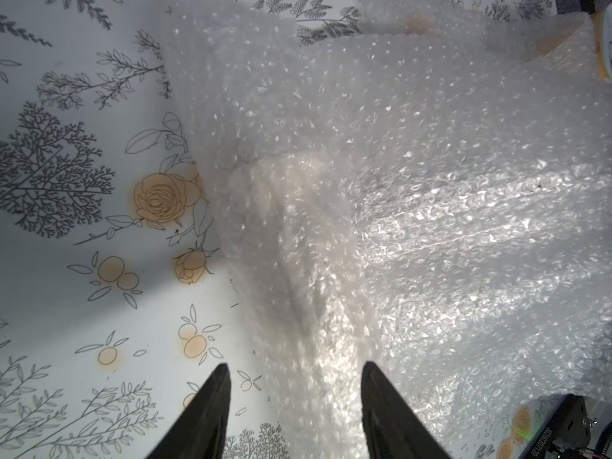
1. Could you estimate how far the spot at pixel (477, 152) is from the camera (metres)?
0.155 metres
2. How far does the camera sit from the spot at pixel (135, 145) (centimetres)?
13.6 centimetres
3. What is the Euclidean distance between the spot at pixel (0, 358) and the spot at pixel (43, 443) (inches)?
1.7 inches
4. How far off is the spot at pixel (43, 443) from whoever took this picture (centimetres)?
11.8 centimetres
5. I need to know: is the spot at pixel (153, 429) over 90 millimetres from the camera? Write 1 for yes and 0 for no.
1
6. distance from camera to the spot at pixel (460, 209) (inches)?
6.1 inches
